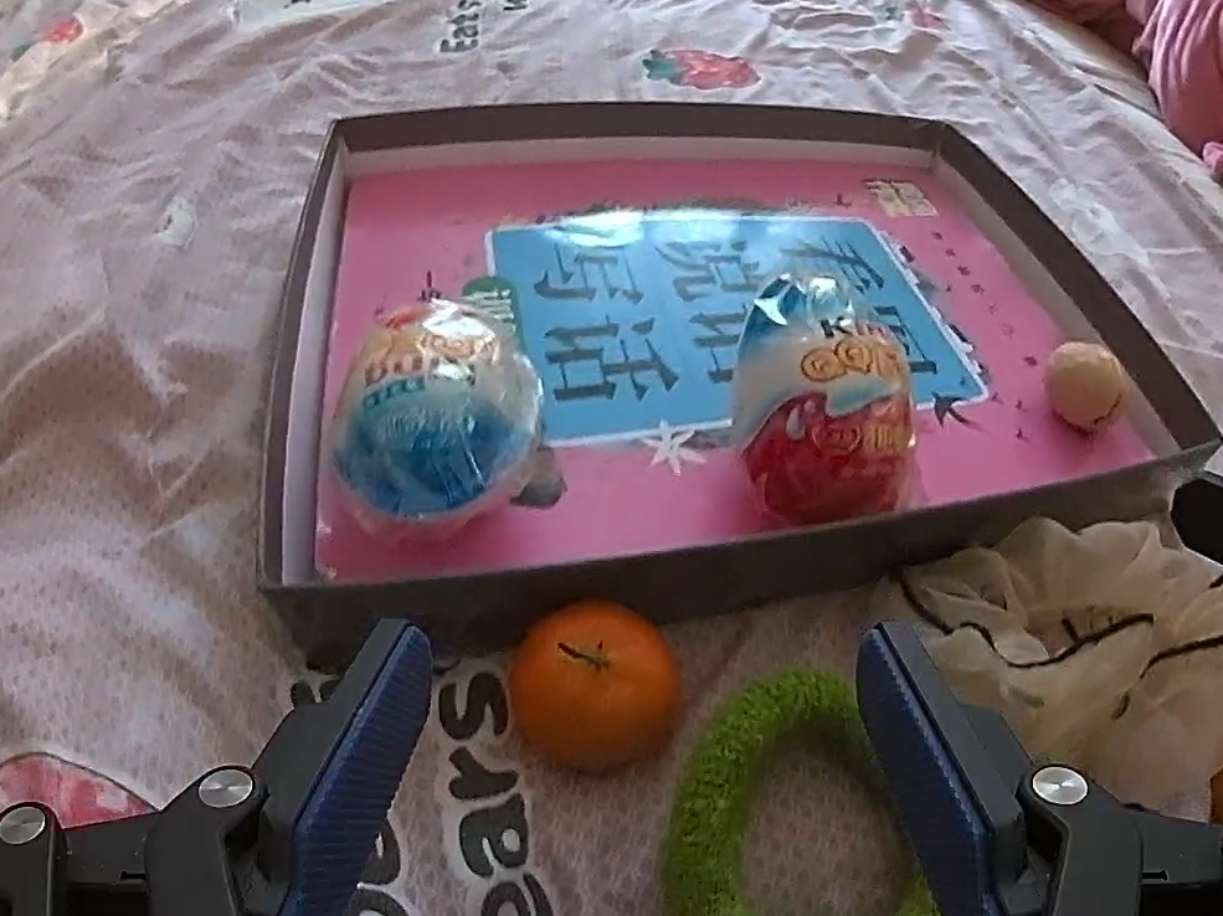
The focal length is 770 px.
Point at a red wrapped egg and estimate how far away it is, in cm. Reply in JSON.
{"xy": [831, 418], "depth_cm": 18.0}
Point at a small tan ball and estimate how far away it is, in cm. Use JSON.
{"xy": [1087, 385], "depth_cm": 23.7}
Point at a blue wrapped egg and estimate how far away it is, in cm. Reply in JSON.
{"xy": [433, 436], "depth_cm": 16.6}
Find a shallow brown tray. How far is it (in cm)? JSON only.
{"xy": [289, 375], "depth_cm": 20.1}
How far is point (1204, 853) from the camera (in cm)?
6.0
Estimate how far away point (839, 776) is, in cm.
16.5
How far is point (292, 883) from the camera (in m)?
0.063
